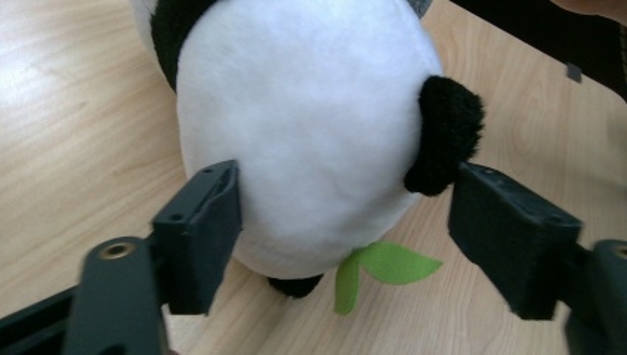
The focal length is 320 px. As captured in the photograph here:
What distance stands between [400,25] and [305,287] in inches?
4.98

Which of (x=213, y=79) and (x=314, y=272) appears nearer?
(x=213, y=79)

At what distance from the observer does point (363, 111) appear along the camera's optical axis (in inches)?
4.48

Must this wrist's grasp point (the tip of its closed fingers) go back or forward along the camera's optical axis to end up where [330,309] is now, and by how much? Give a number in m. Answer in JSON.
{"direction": "forward", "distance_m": 0.061}

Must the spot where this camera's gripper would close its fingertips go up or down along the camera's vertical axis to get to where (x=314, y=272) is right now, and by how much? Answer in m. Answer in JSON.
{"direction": "down", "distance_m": 0.042}

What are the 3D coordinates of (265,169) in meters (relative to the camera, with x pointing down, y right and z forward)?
(-0.003, -0.017, 0.110)

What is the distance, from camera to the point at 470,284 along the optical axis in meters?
0.205

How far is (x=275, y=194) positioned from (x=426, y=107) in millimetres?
58

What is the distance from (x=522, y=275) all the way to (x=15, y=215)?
215 mm

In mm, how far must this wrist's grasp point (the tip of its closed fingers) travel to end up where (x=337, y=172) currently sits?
10

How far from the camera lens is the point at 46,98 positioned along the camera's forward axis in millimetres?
203

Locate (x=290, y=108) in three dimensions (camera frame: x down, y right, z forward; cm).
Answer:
(-2.5, -0.8, 11.5)

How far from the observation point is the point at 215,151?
4.25 inches

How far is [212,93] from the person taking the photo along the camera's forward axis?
12.0 cm

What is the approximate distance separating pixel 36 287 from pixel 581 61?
65.6 cm

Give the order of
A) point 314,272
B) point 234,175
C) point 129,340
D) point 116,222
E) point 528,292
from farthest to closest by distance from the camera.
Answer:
point 116,222, point 314,272, point 234,175, point 528,292, point 129,340

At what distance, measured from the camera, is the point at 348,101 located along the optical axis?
0.113 m

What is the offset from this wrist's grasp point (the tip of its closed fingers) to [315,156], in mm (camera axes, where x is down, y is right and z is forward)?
(-10, -9, 7)

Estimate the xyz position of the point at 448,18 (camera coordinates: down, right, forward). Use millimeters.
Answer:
(-225, 191, 450)

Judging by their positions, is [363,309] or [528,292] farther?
[363,309]

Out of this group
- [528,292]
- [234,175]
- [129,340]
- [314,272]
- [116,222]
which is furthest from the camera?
[116,222]

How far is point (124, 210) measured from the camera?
0.573 ft

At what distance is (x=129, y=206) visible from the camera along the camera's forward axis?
17.7 centimetres

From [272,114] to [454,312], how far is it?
0.162 meters

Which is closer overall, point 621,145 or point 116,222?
point 116,222

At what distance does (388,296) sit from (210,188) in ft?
0.466

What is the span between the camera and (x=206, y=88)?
4.74 inches
